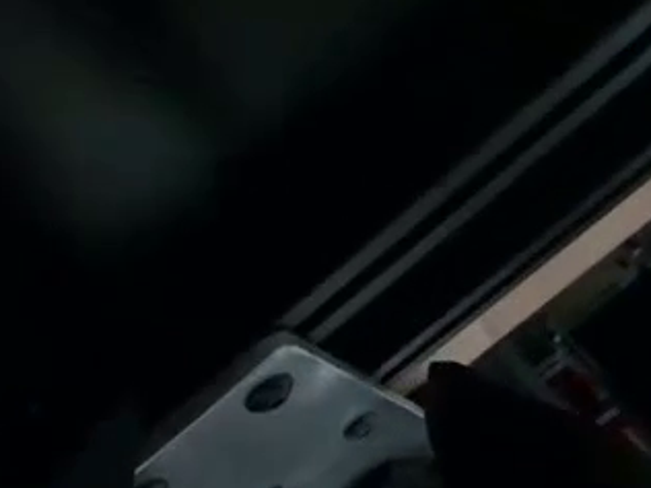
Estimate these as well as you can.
Euclidean the metal bracket at (x=266, y=445)–the spot at pixel (x=538, y=120):
7.8 centimeters
farther item, the spot at pixel (x=305, y=56) vs the spot at pixel (x=266, y=478):
the spot at pixel (x=266, y=478)
the metal bracket at (x=266, y=445) distance to camera:
13.3 centimeters
